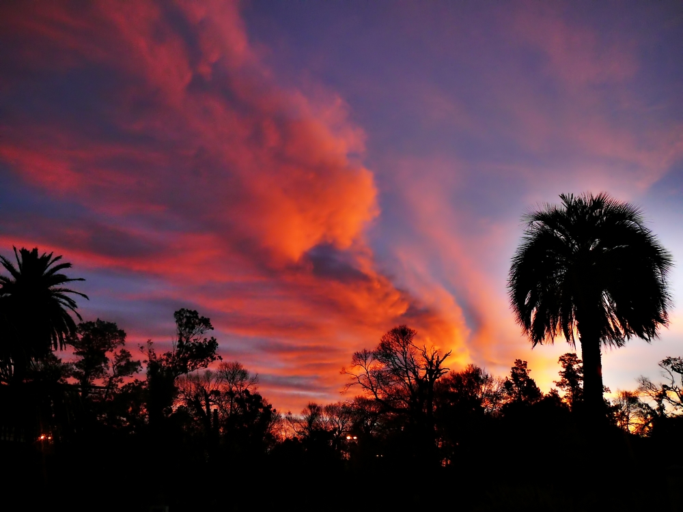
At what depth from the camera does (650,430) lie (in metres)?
21.8

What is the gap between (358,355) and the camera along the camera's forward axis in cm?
3694

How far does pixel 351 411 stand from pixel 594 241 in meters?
33.0

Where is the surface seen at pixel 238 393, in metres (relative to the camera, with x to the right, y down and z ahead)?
(-8.83, 11.82, 42.25)

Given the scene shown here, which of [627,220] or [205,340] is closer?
[627,220]

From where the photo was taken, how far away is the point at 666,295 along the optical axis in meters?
15.2

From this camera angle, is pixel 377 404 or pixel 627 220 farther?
pixel 377 404

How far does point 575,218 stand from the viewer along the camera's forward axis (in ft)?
56.5

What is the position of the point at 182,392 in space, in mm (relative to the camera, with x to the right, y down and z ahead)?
(-13924, 12008, 43125)

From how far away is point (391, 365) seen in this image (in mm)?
35812

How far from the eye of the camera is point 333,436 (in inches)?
1425

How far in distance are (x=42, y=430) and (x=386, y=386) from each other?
32.3 m

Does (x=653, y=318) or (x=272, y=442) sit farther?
(x=272, y=442)

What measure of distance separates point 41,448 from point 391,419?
30.9 metres

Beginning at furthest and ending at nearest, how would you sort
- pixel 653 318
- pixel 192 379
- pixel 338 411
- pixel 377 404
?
pixel 338 411 > pixel 192 379 > pixel 377 404 > pixel 653 318

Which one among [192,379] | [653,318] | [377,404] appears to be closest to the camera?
[653,318]

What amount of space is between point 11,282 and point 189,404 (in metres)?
19.1

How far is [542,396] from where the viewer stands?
160ft

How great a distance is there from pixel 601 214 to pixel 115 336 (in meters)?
45.8

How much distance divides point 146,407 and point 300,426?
32.9 m

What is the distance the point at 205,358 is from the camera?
45062 mm

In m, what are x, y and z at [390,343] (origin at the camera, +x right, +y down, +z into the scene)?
(3.60, 6.41, 36.22)

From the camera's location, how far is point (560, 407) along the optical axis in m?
25.2
